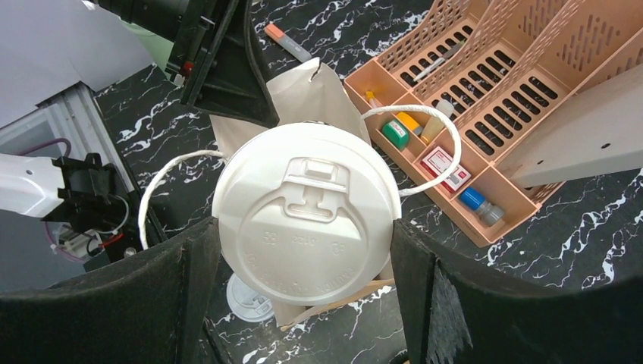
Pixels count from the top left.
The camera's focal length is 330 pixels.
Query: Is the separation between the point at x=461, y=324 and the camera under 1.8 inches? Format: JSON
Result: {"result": false}
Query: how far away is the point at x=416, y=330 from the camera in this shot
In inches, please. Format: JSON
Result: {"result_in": 4.2}
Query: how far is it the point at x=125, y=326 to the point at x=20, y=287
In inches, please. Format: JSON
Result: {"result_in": 25.8}
